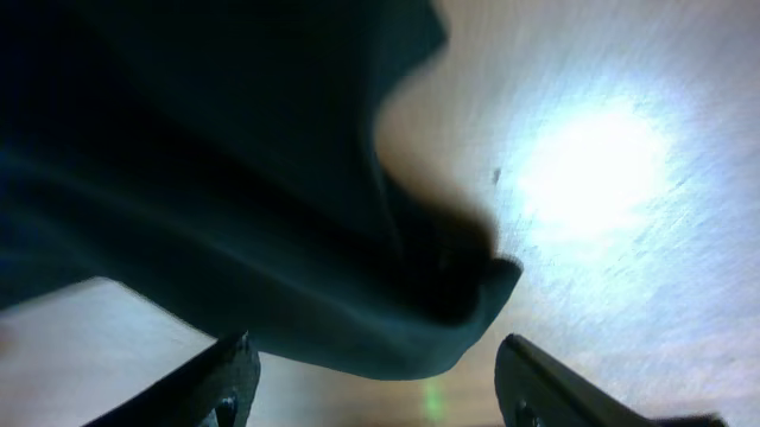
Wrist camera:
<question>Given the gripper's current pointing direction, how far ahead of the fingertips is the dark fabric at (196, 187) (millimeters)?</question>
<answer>It's 75 mm.</answer>
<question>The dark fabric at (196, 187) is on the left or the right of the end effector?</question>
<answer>From what I can see, left.</answer>
